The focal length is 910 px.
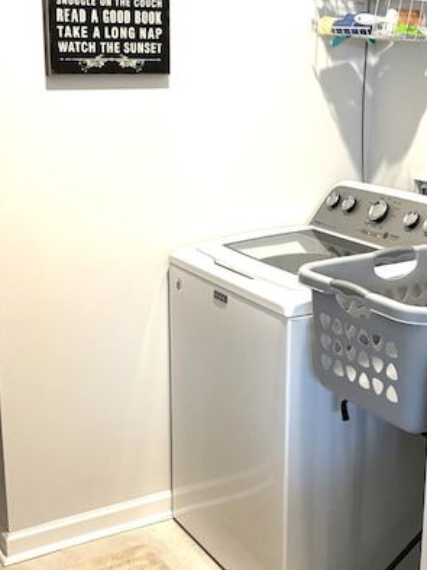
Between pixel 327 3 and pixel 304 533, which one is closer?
pixel 304 533

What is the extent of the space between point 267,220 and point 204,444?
0.75 metres

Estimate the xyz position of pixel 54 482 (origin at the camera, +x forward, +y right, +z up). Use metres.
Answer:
(2.76, -0.48, -0.59)

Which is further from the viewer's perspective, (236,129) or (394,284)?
(236,129)

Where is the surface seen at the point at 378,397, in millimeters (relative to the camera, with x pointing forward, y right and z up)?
(1974, 360, -245)

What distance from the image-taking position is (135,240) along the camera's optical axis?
273 centimetres

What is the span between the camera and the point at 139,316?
279 centimetres

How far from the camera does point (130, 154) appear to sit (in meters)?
2.66

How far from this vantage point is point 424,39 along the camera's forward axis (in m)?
2.70

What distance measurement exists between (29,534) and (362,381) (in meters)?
1.26

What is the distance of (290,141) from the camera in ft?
9.53

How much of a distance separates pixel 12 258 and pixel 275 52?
1020 millimetres

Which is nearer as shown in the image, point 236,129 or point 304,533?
point 304,533

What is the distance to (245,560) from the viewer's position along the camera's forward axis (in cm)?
256

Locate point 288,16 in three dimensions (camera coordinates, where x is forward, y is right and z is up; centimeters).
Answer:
(282, 23, 82)

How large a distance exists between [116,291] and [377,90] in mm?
1081

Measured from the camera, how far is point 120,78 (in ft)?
8.50

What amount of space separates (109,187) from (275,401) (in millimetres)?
808

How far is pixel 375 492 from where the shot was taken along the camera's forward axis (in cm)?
243

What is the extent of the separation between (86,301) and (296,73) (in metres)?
0.97

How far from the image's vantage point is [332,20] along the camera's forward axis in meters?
2.82
